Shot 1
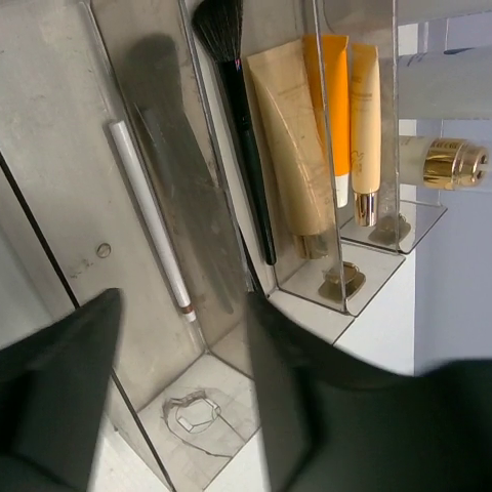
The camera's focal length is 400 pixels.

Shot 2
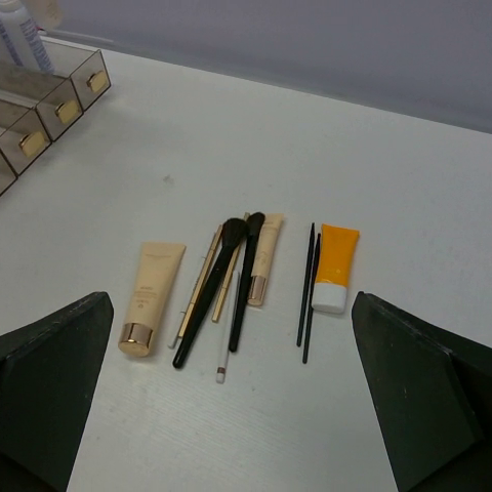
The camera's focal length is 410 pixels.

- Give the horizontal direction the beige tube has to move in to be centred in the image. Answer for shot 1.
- Left.
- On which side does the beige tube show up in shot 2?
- Left.
